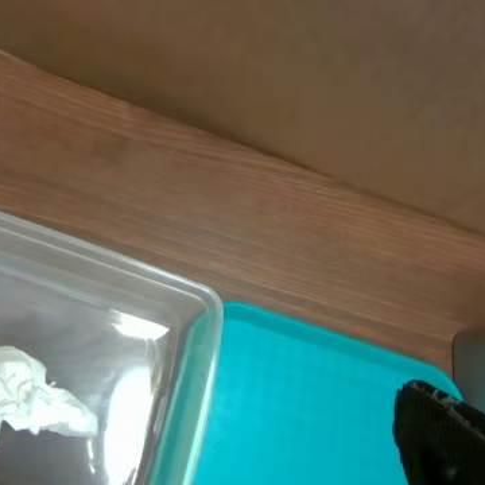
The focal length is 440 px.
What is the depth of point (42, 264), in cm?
37.5
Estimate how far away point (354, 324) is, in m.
0.469
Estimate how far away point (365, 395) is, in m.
0.438
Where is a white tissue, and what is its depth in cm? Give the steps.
Location: (35, 406)
Edges: (17, 349), (30, 432)
Apparent span = sqrt((30 - 17)^2 + (432 - 349)^2) = 84 px
Actual span: about 6.0 cm
Depth = focal length * actual span / apparent span = 440 * 6.0 / 84 = 31.4 cm
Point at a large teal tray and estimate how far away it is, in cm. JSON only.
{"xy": [309, 384], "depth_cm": 42.6}
